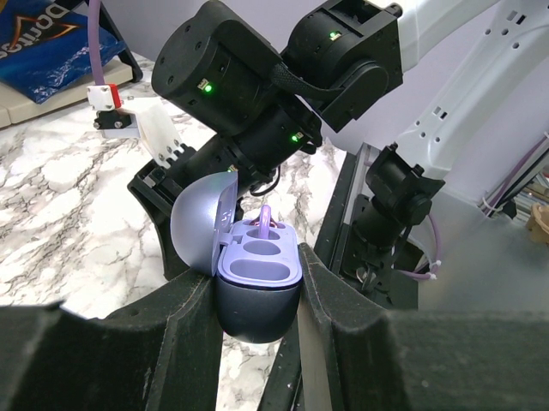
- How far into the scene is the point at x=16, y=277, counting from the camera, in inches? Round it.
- 12 inches
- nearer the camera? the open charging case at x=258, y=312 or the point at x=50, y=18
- The open charging case at x=258, y=312
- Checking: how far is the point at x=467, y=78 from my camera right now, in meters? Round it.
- 0.35 meters
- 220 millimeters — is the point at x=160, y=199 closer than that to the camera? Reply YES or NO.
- NO
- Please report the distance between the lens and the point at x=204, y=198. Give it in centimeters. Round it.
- 10 centimeters
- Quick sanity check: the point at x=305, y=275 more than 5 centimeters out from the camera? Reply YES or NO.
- YES
